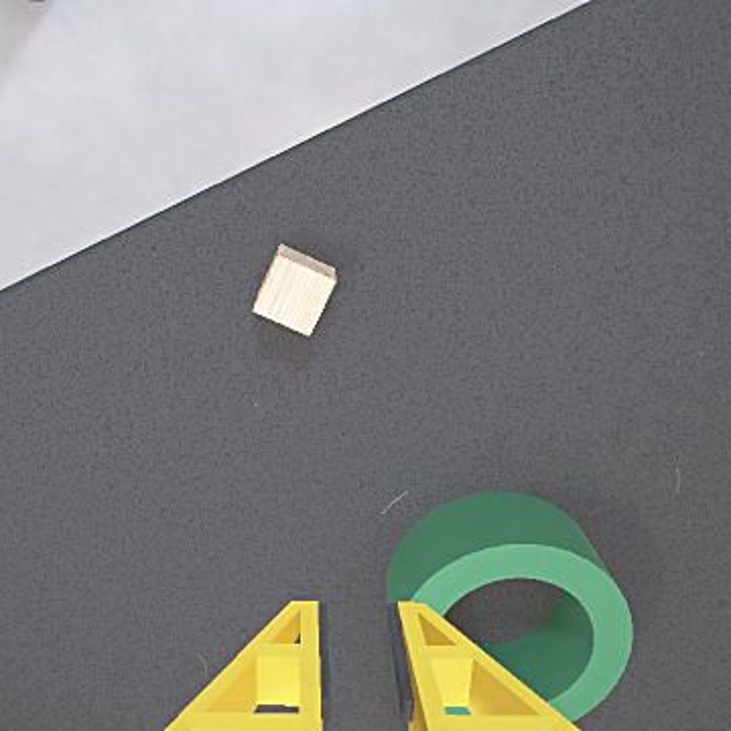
<question>How far apart sideways are the gripper tips and the block, and in what direction?</question>
<answer>1.4 cm left.</answer>
<question>In which lateral direction, left or right, does the roll of tape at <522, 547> sit relative to the gripper?
a. right
b. left</question>
<answer>a. right</answer>
<question>Which direction and how far sideways to align the fingertips with the spot at <478, 577>?
a. 6.9 cm right
b. 6.9 cm left</question>
<answer>a. 6.9 cm right</answer>
<question>Are the gripper fingertips closer than 40 cm to the spot at <21, 334>?
a. No
b. Yes</question>
<answer>b. Yes</answer>
<question>What's the approach-axis offset to the block from the fingertips?
a. 13.6 cm
b. 8.9 cm
c. 20.9 cm</question>
<answer>c. 20.9 cm</answer>
<question>How much distance separates the camera from the roll of tape?
a. 64.7 cm
b. 9.9 cm
c. 18.5 cm
d. 34.6 cm</question>
<answer>d. 34.6 cm</answer>
